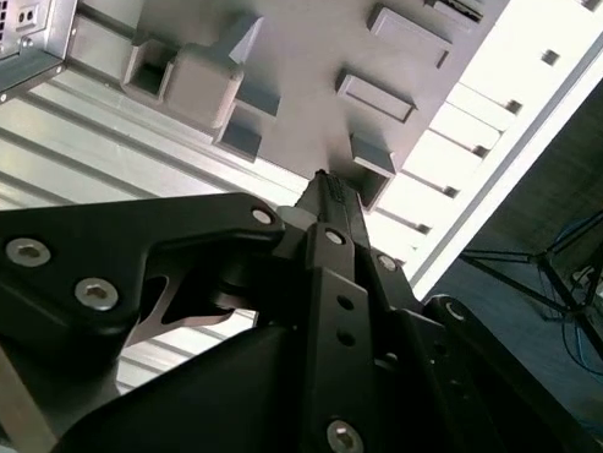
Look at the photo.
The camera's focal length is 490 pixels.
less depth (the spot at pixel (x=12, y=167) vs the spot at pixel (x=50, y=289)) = The spot at pixel (x=50, y=289).
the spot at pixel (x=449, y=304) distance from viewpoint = 12.3 centimeters.
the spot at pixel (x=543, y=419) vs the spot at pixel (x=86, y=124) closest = The spot at pixel (x=543, y=419).
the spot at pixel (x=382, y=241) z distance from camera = 42.4 centimeters.
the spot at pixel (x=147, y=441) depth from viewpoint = 6.0 centimeters.
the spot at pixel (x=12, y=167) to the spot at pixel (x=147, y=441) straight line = 40.9 centimeters.
